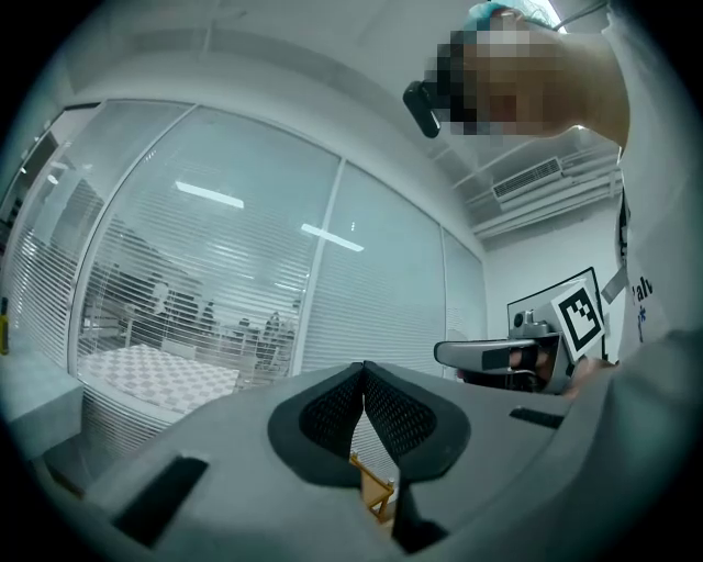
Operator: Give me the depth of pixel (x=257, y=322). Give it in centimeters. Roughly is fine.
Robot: 59
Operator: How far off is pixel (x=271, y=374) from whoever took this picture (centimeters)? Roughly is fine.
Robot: 57
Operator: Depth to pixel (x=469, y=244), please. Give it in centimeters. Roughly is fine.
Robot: 180
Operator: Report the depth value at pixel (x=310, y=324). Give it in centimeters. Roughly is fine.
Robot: 69
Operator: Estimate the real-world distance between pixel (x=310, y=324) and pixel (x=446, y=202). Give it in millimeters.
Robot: 1926
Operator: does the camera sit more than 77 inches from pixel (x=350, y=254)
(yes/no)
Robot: no
